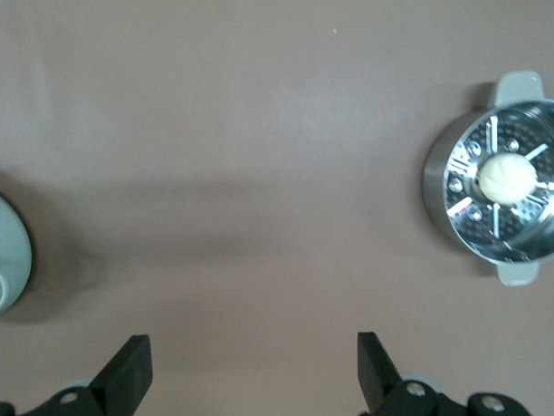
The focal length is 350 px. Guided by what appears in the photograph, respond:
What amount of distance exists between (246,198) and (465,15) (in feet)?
1.42

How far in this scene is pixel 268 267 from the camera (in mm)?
594

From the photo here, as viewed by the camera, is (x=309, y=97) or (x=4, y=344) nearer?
(x=309, y=97)

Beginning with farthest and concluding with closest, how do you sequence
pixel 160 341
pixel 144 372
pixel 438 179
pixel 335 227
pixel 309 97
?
pixel 160 341, pixel 335 227, pixel 309 97, pixel 438 179, pixel 144 372

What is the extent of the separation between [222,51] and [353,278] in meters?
0.42

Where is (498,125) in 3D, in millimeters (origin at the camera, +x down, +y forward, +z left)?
(-129, 542, -346)

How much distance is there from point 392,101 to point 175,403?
652 millimetres

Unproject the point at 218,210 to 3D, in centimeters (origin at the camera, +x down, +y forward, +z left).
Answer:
(0.5, 57.7, 9.6)

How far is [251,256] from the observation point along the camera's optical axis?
59.1cm

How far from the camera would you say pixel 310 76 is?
0.54 meters

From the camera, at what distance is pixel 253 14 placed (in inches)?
20.56

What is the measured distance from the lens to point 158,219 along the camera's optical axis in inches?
22.89

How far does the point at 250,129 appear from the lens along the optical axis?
1.813 ft

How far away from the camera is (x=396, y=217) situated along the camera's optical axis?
57.6 centimetres

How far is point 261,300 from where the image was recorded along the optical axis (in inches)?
23.83

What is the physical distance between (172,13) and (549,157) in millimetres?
624

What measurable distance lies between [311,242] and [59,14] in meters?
0.52

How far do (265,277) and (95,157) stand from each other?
1.117 feet

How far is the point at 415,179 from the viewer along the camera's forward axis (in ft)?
1.85

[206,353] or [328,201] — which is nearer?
[328,201]

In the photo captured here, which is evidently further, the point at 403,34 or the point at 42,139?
the point at 42,139

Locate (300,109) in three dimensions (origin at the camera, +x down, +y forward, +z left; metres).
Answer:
(-0.153, 0.546, -0.036)

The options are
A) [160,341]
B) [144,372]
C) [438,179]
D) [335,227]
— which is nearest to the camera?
[144,372]
